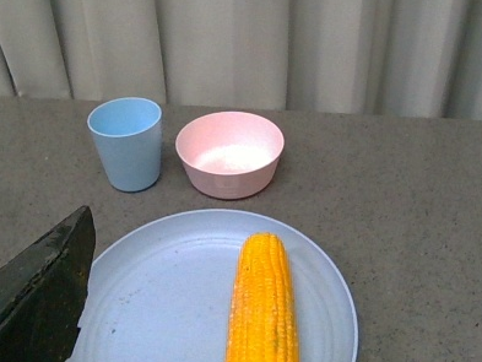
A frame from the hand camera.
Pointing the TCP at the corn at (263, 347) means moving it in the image down.
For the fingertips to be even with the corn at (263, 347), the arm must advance 4.9 in.
